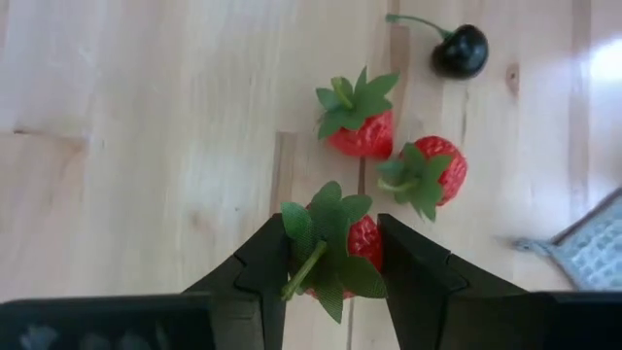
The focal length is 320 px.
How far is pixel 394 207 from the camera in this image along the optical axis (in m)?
0.16

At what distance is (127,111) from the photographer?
15.1 centimetres

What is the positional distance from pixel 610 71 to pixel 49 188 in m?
0.30

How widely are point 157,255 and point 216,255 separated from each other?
2.7cm

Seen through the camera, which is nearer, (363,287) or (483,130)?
(363,287)

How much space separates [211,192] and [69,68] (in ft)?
0.29

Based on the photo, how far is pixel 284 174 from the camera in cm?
15.7

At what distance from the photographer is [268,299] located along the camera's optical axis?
0.211 feet

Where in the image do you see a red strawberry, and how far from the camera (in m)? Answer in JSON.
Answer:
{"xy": [361, 241], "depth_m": 0.096}

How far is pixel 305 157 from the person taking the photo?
6.26 inches

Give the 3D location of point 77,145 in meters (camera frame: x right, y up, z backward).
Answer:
(-0.109, 0.014, -0.147)

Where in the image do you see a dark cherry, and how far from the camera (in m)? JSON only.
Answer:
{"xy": [460, 49], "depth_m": 0.153}

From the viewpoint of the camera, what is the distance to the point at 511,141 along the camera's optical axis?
0.17 m

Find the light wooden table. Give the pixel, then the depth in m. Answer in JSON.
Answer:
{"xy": [146, 126], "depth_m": 0.152}

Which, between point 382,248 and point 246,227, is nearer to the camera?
point 382,248

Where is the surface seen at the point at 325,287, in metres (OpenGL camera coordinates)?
(0.005, -0.035, -0.099)

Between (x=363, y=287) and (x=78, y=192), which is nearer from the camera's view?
(x=363, y=287)

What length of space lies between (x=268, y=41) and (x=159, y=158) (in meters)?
0.08

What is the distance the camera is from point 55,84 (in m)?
0.15

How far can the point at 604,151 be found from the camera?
179 millimetres
